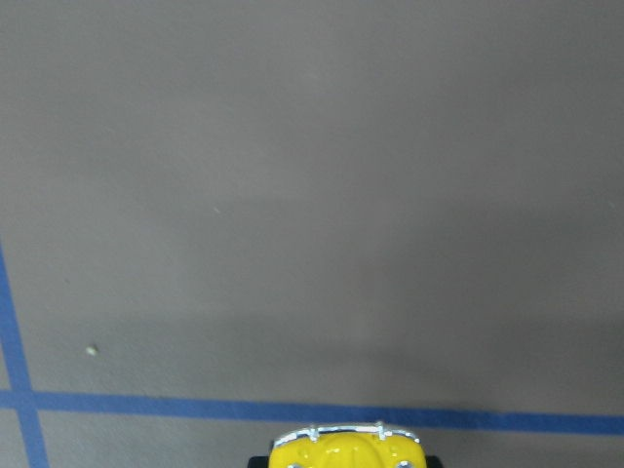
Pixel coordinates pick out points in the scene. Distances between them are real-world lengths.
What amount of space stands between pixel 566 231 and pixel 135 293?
7.06 inches

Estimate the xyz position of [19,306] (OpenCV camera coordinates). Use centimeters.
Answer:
(-13.1, 3.2, 20.1)

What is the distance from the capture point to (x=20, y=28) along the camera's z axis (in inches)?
6.63

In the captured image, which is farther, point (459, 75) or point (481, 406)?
point (481, 406)

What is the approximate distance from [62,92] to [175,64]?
0.046 metres

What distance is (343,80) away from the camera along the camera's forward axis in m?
0.166

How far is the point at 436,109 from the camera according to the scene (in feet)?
0.545

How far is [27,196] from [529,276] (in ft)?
0.680

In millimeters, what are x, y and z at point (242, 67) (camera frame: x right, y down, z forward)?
(-26, -62, 167)

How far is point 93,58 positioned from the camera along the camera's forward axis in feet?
0.556

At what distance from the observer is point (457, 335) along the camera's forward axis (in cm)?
19.3

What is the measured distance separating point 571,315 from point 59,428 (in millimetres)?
240

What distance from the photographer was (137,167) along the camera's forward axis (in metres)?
0.181

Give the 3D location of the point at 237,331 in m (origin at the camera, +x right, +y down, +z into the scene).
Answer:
(-0.033, 0.042, 0.199)

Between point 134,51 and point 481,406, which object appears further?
point 481,406

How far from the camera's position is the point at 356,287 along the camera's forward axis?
0.622ft

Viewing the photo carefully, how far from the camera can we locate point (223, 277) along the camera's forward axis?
7.58 inches

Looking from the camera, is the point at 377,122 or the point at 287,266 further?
the point at 287,266

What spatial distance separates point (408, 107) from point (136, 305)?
0.140 metres

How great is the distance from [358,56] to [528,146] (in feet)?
0.234

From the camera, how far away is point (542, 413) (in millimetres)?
200
